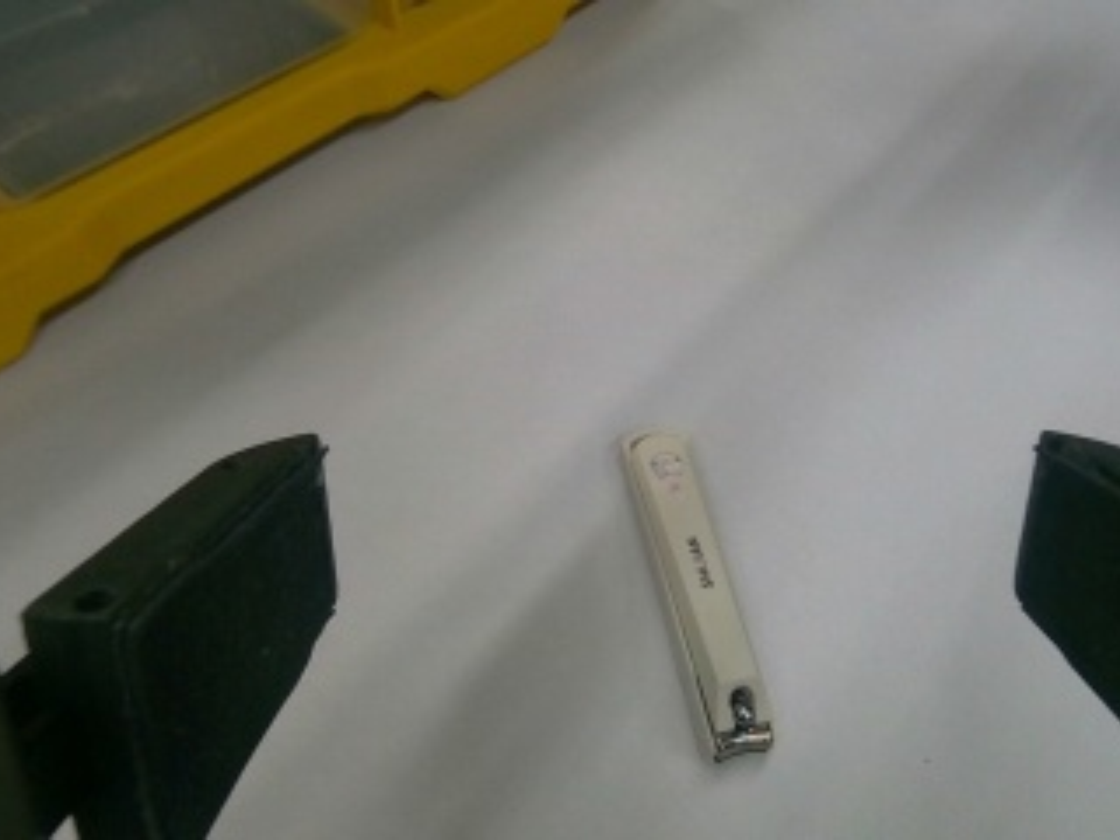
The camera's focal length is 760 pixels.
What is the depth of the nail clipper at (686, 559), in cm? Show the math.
Actual span ≈ 6.9 cm
Opposite edges: (649, 432), (743, 755)
Span in the image = sqrt((743 - 649)^2 + (755 - 432)^2) = 336 px
Distance from the camera = focal length * actual span / span in the image = 760 * 6.9 / 336 = 15.6 cm
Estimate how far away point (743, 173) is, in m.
0.233
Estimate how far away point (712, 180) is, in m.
0.231
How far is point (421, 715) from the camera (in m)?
0.144
